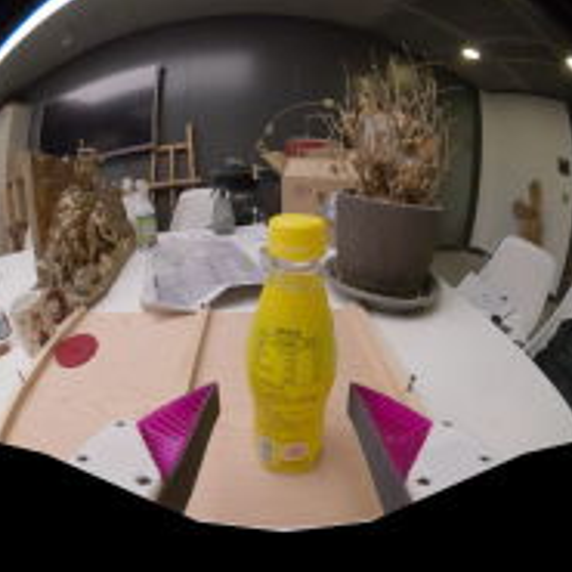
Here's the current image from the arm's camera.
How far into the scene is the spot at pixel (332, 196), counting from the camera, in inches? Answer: Around 29.7 inches.
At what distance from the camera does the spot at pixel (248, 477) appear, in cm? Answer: Around 20.6 centimetres.
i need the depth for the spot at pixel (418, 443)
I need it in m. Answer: Around 0.087 metres.
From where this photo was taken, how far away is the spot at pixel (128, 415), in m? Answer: Around 0.254 metres.
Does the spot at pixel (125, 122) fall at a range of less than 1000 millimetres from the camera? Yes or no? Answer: No.
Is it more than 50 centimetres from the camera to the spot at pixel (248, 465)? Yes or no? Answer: No.
